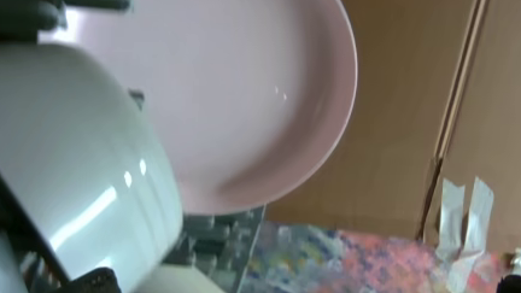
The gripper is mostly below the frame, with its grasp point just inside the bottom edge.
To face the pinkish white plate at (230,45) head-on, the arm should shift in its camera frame up.
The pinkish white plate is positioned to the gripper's left.
